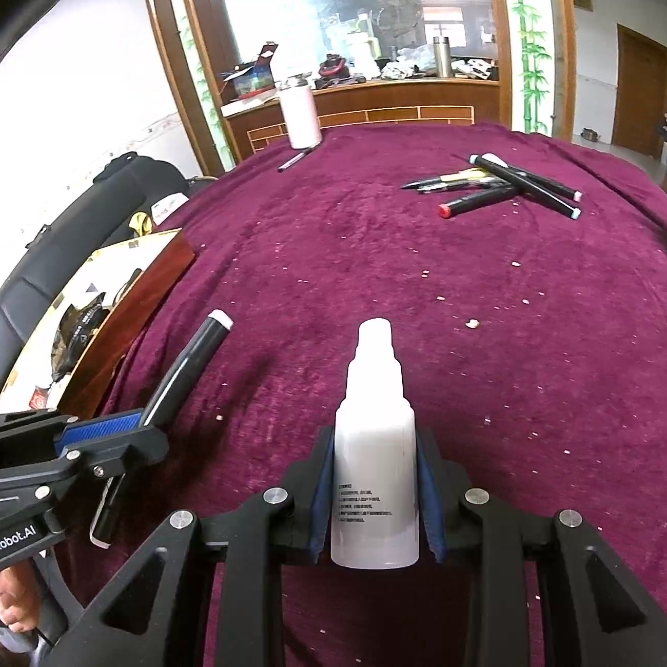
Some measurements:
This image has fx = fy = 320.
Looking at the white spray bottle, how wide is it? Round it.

3 centimeters

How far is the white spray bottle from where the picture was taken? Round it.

10 centimeters

